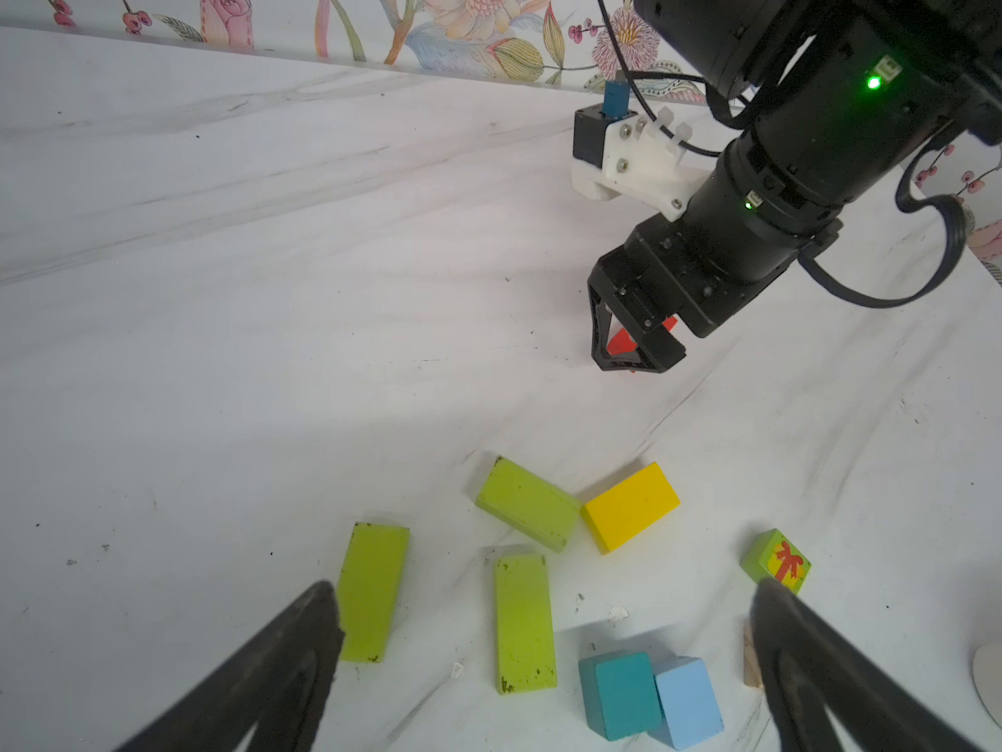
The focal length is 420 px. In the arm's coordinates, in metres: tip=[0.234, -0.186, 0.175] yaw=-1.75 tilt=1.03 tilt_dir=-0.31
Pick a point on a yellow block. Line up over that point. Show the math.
Yellow block: pixel (638, 502)
Where the gripper would land: (478, 632)
Gap right in the picture ≈ 0.097 m
Gap up in the picture ≈ 0.067 m
Picture right, in the arm's axes = (cos(yaw), sin(yaw)) = (cos(-1.75), sin(-1.75)) = (-0.178, -0.984)
Picture up, in the arm's axes = (-sin(yaw), cos(yaw)) = (0.984, -0.178)
Move = gap right × picture right + gap up × picture up = 0.097 × (-0.178, -0.984) + 0.067 × (0.984, -0.178) = (0.049, -0.107) m
Goal = tip + move = (0.234, -0.186) + (0.049, -0.107) = (0.283, -0.293) m
Length of the move = √(0.049² + (-0.107)²) = 0.118 m
Already lined up (within 0.02 m)? 0.118 ≥ 0.02, so no
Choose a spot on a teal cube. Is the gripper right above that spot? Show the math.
Teal cube: pixel (622, 703)
Where the gripper would land: (478, 632)
Gap right in the picture ≈ 0.069 m
Gap up in the picture ≈ -0.029 m
Picture right, in the arm's axes = (cos(yaw), sin(yaw)) = (cos(-1.75), sin(-1.75)) = (-0.178, -0.984)
Picture up, in the arm's axes = (-sin(yaw), cos(yaw)) = (0.984, -0.178)
Move = gap right × picture right + gap up × picture up = 0.069 × (-0.178, -0.984) + (-0.029) × (0.984, -0.178) = (-0.041, -0.063) m
Goal = tip + move = (0.234, -0.186) + (-0.041, -0.063) = (0.193, -0.249) m
Length of the move = √((-0.041)² + (-0.063)²) = 0.075 m
Lined up (within 0.02 m)? 0.075 ≥ 0.02, so no
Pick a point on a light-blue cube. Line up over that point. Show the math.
Light-blue cube: pixel (692, 724)
Where the gripper would land: (478, 632)
Gap right in the picture ≈ 0.105 m
Gap up in the picture ≈ -0.038 m
Picture right, in the arm's axes = (cos(yaw), sin(yaw)) = (cos(-1.75), sin(-1.75)) = (-0.178, -0.984)
Picture up, in the arm's axes = (-sin(yaw), cos(yaw)) = (0.984, -0.178)
Move = gap right × picture right + gap up × picture up = 0.105 × (-0.178, -0.984) + (-0.038) × (0.984, -0.178) = (-0.056, -0.097) m
Goal = tip + move = (0.234, -0.186) + (-0.056, -0.097) = (0.178, -0.283) m
Length of the move = √((-0.056)² + (-0.097)²) = 0.112 m
Already lined up (within 0.02 m)? 0.112 ≥ 0.02, so no
